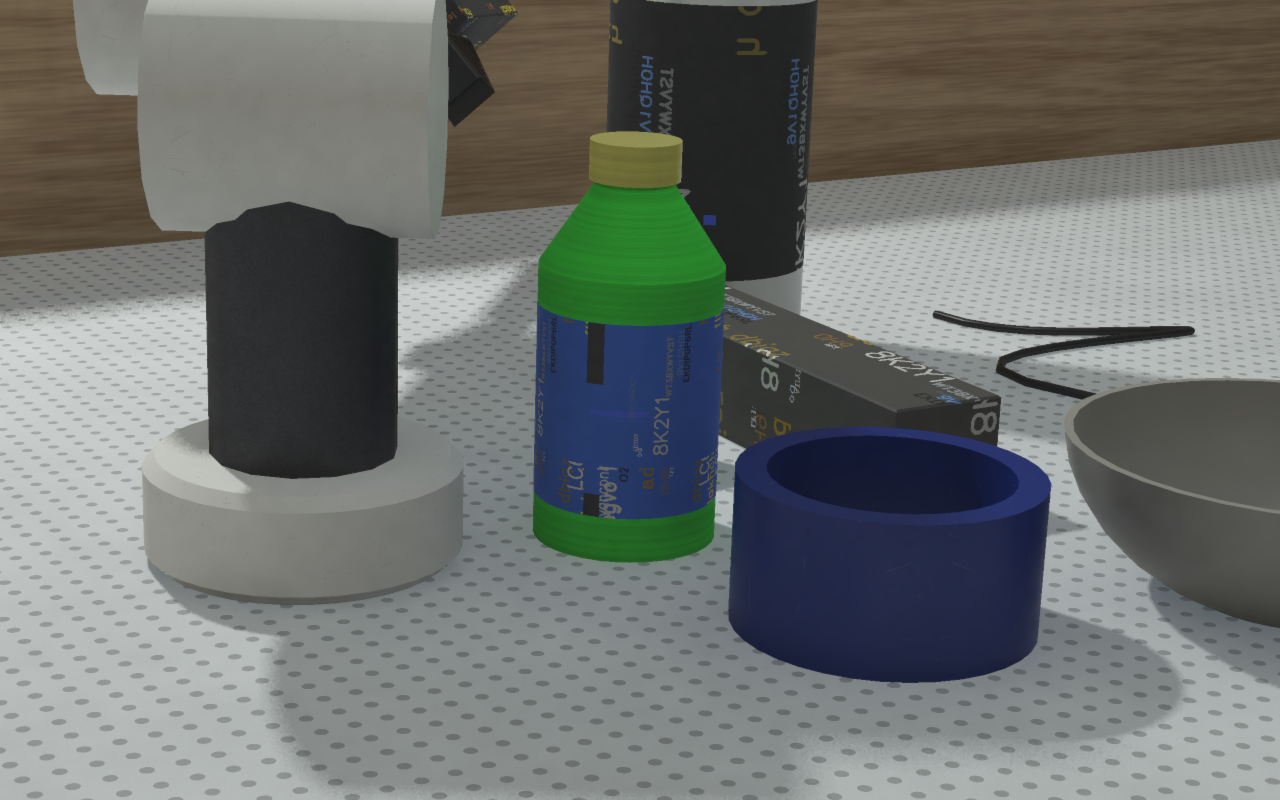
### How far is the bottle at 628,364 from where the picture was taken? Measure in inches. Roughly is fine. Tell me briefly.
It's about 28 inches away.

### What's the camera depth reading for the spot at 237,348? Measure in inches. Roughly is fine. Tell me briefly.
Estimated at 27 inches.

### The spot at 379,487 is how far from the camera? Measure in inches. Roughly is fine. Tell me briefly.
27 inches.

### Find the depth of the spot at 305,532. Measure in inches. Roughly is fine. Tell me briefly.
The depth is 27 inches.

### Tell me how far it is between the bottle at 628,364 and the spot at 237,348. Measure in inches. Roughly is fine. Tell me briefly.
That's roughly 5 inches.

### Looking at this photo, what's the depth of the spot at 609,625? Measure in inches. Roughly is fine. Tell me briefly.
The spot at 609,625 sits about 27 inches away.

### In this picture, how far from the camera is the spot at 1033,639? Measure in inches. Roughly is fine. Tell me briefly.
It's about 27 inches away.

